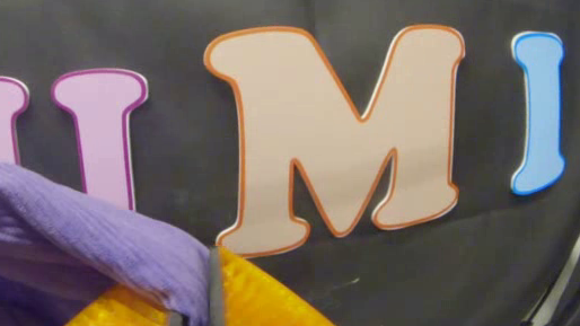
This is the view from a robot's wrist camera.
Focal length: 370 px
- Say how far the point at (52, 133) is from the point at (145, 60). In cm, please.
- around 15.4cm
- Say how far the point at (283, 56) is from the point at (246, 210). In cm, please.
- around 20.0cm
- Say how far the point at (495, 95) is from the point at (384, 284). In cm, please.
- around 35.4cm
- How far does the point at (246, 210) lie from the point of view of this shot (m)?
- around 0.410m
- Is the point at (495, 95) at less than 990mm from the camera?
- yes
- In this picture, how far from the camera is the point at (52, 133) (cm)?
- around 35.3cm
